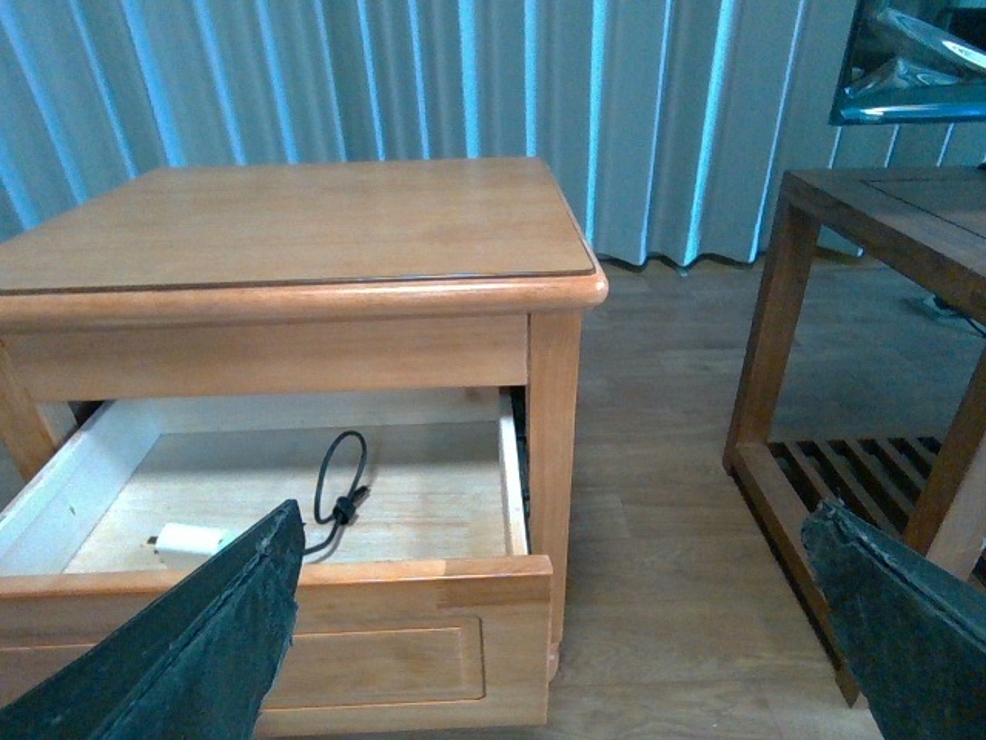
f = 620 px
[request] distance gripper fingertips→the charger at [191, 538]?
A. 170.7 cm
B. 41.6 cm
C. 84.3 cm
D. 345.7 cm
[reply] B
